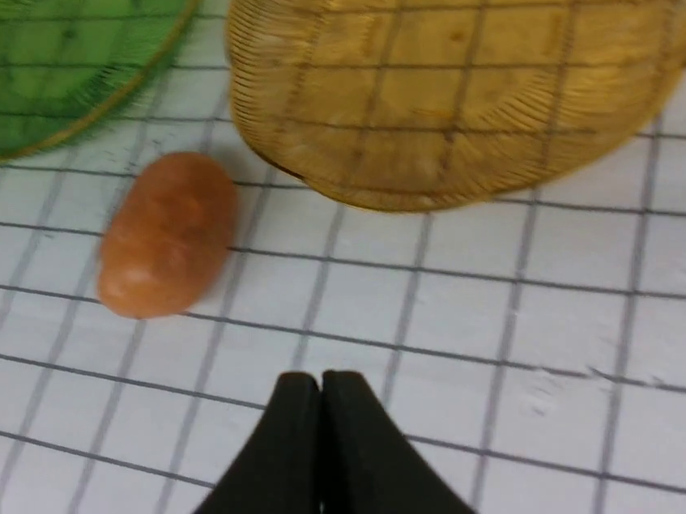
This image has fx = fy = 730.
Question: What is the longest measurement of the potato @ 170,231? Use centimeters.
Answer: Approximately 9.2 centimetres

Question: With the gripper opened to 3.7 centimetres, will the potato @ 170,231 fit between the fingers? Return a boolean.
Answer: False

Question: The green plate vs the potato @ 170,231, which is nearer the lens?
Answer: The potato

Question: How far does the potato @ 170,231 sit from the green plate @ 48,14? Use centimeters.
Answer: Approximately 26.5 centimetres

